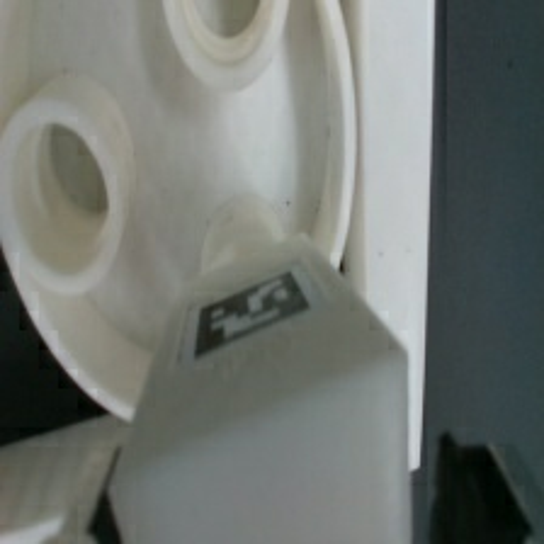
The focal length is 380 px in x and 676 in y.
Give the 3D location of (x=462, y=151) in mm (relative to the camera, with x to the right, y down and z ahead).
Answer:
(72, -25, 149)

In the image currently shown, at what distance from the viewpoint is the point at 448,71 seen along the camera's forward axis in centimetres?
14.1

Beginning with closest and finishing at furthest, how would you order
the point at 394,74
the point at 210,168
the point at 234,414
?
the point at 234,414 < the point at 394,74 < the point at 210,168

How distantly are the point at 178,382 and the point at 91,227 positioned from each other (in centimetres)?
7.5

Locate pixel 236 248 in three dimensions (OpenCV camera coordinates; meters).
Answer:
(-0.012, -0.003, 0.114)

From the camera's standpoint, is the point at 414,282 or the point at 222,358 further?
the point at 414,282

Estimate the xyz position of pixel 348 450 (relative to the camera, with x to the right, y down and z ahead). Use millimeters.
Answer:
(9, 13, 49)

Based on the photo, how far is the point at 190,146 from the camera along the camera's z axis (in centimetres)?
12.6

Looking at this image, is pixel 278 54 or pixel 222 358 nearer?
pixel 222 358

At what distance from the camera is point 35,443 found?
0.153 metres

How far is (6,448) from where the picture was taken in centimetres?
15.5

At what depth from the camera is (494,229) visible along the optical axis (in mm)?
159

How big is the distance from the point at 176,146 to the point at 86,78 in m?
0.028

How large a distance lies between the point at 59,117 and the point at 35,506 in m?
0.083

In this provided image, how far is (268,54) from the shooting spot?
3.93 inches

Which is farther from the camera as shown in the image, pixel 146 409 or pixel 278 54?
pixel 278 54

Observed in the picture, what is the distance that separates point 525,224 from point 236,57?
0.425ft

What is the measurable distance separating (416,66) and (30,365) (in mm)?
152

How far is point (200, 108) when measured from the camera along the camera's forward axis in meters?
0.124

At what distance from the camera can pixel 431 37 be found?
4.18 inches

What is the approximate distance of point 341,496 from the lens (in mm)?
50

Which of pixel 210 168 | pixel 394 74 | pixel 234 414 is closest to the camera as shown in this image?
pixel 234 414

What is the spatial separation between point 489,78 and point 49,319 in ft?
0.514
